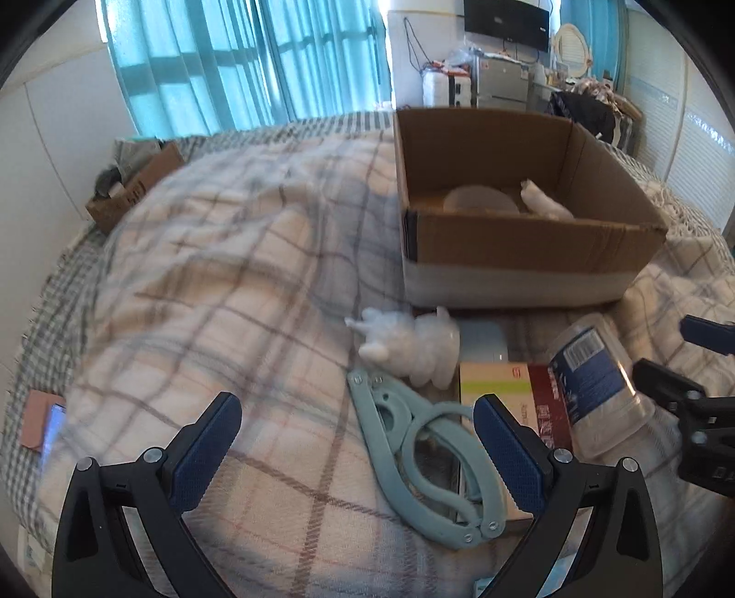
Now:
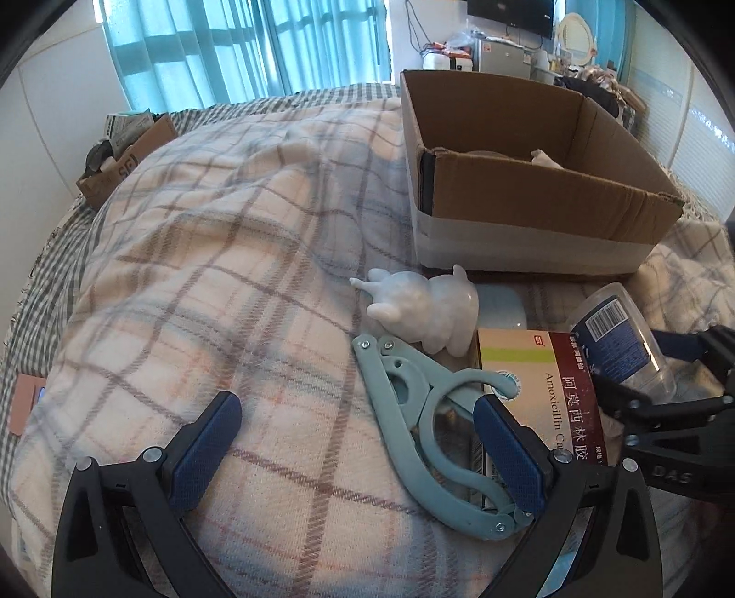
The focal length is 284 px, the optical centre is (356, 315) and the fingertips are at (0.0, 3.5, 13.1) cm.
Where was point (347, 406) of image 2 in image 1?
[342, 431]
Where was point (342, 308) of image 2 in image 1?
[338, 345]
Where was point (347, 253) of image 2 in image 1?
[343, 294]
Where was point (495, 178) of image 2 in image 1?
[473, 231]
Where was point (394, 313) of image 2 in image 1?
[382, 353]
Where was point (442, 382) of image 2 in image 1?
[423, 414]
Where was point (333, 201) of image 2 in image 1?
[331, 243]
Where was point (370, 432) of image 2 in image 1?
[360, 454]
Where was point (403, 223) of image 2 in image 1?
[397, 262]
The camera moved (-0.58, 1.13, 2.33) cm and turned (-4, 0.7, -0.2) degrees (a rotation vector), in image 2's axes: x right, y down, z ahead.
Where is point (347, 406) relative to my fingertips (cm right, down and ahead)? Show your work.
In image 1: (342, 431)
Lens distortion: small
Corrected for the turn = (342, 431) rotated by (4, -0.7, 0.2) degrees = (339, 408)
Disparity in x = 339 − 347 = -8 px, too small to triangulate
Estimated depth ≈ 12.4 cm
Right of the camera = (x − centre x) × depth / focal length = (347 − 356) × 12.4 / 284 = -0.4 cm
Down from the camera = (y − centre y) × depth / focal length = (406 − 315) × 12.4 / 284 = 4.0 cm
Offset = (right, down, depth) − fingertips = (-0.4, 4.0, 12.4) − (0.0, 3.5, 13.1) = (-0.4, 0.5, -0.7) cm
Between the fingers? yes
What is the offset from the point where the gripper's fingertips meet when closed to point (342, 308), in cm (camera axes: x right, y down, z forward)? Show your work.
In image 1: (338, 345)
Lens distortion: small
Corrected for the turn = (338, 345) rotated by (4, -0.7, 0.2) degrees = (335, 325)
Disparity in y = 325 − 308 = 17 px
Pixels from centre = 325 − 315 = 10 px
Depth = (focal length × move down − pixels from centre × move ahead) / disparity = (284 × 1.13 − 10 × 2.33) / 17 = (320.92 − 23.3) / 17 = 297.62 / 17 = 17.5 cm
Right of the camera = (x − centre x) × depth / focal length = (342 − 356) × 17.5 / 284 = -0.9 cm
Down from the camera = (y − centre y) × depth / focal length = (308 − 315) × 17.5 / 284 = -0.4 cm
Offset = (right, down, depth) − fingertips = (-0.9, -0.4, 17.5) − (0.0, 3.5, 13.1) = (-0.9, -3.9, 4.4) cm
Between the fingers? no
